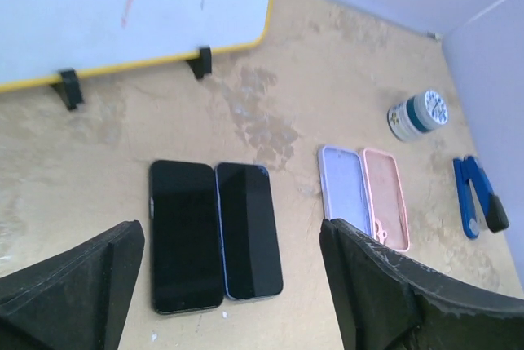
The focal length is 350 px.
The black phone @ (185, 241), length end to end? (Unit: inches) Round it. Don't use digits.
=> six inches
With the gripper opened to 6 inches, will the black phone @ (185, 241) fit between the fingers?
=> yes
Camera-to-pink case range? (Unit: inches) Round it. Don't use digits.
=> twenty-one inches
